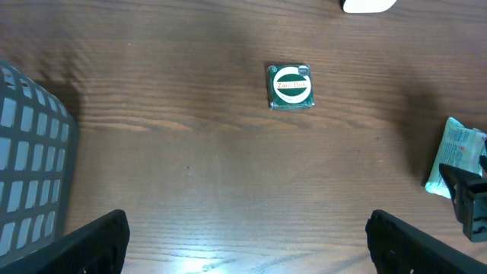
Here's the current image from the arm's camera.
Advance the TCP 12 centimeters along its approach direction: would it remain short of the pale green packet at (462, 147)? Yes or no? yes
Looking at the image, how far left or right of the fingertips is the pale green packet at (462, 147)? (in centimetres) No need to be exact. Leave out the unit. Use signs: + is right. 33
